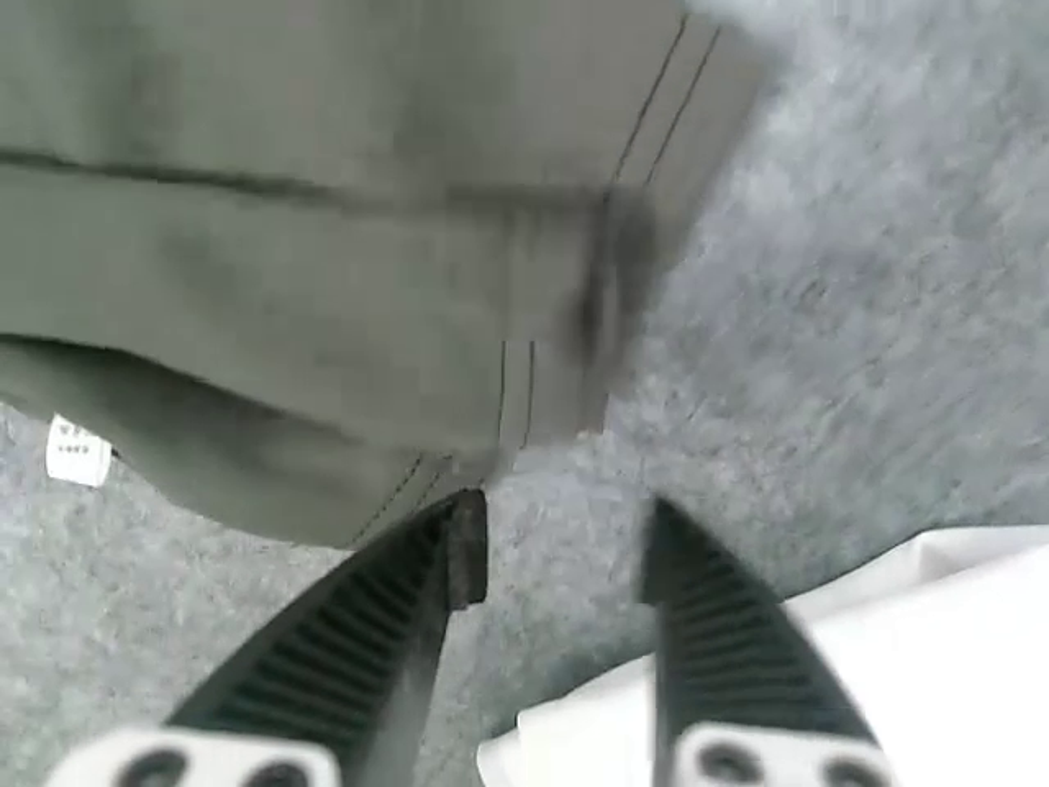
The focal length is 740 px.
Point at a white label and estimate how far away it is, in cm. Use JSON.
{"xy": [72, 453], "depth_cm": 18.2}
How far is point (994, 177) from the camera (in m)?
0.174
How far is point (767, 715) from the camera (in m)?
0.082
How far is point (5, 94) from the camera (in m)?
0.152
